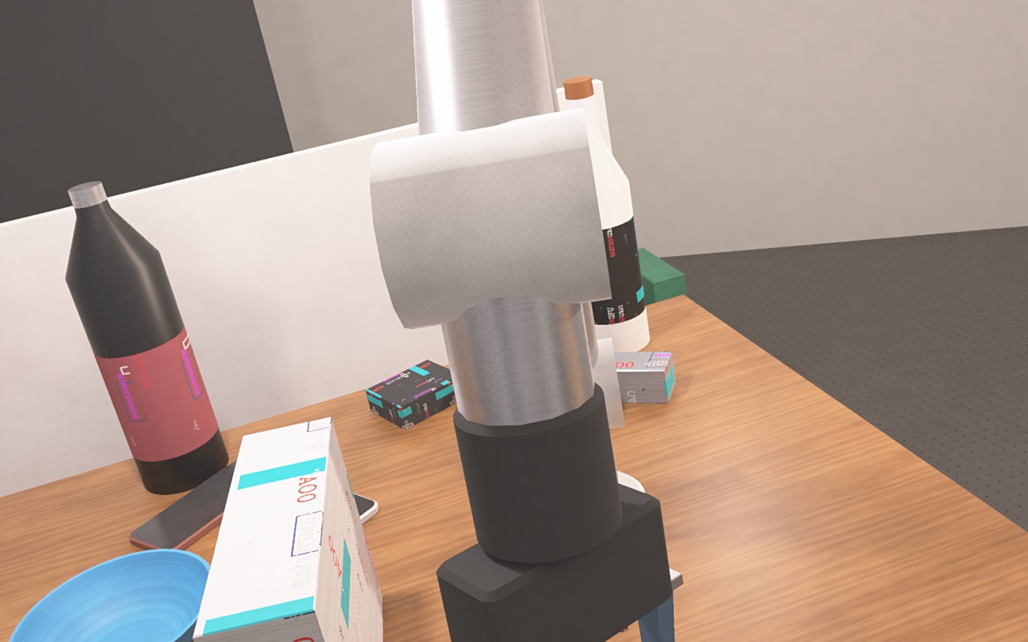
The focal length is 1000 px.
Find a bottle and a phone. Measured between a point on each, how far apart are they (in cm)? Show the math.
Bottle: at (141, 347), depth ≈ 94.5 cm
Phone: at (187, 515), depth ≈ 94.7 cm
Difference across the image ≈ 16.4 cm
Depth difference = 94.7 - 94.5 = 0.2 cm
Straight-line distance = sqrt(difference across the image^2 + depth difference^2) = sqrt(16.4^2 + 0.2^2) = 16.4 cm
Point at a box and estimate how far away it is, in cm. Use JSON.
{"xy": [291, 547], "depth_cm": 58.7}
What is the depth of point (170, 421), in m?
0.978
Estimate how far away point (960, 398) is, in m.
2.217
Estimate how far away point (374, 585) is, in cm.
76.8
